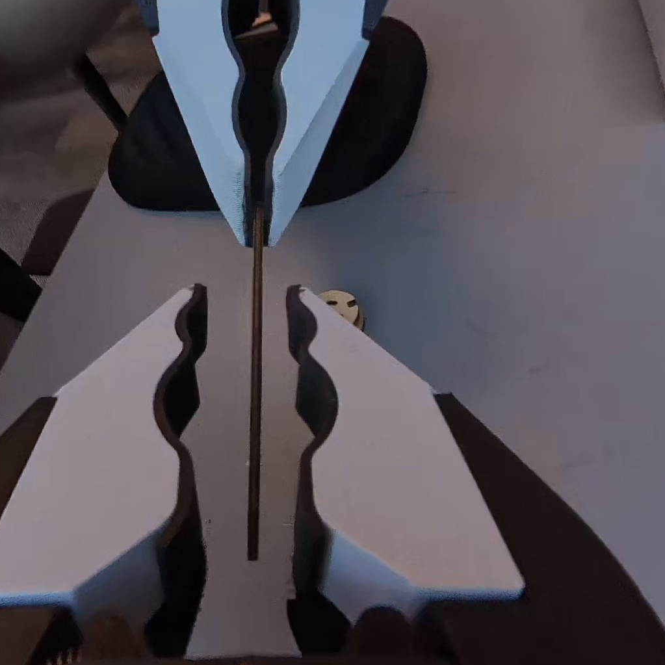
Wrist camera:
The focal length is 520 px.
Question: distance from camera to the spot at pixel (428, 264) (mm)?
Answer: Close to 228 millimetres.

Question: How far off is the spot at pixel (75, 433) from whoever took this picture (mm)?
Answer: 81 millimetres, roughly.

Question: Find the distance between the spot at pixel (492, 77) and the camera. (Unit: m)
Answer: It's 0.27 metres away.

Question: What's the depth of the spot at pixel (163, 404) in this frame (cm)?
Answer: About 9 centimetres from the camera.

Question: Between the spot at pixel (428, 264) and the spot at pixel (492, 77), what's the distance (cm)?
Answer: 11 centimetres

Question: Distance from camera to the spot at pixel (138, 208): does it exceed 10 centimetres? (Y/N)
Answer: Y.

